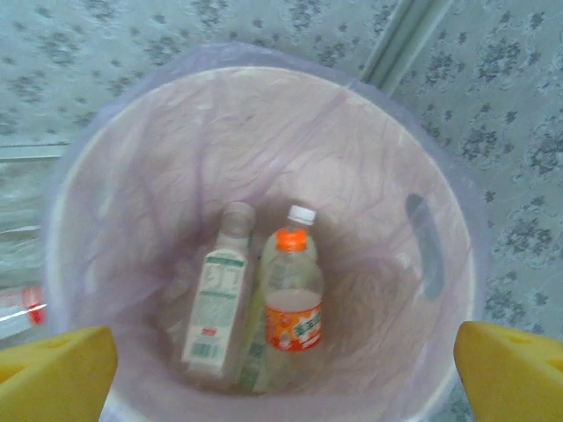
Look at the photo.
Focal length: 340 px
In the approach direction, what's the distance between the fingertips and the pink-lined bin at (x=264, y=97)? ~22.6 cm
Estimate how far the orange-labelled bottle at (x=292, y=308) sits to the left or right of the gripper tips. right by 0.9 cm
how much sideways and how much vertical for the gripper to target the pink-lined bin at (x=264, y=97) left by 1.5 cm, up by 3.7 cm
Would a 30 cm advance of the TCP along its approach vector fall short of the orange-labelled bottle at (x=292, y=308)? nope
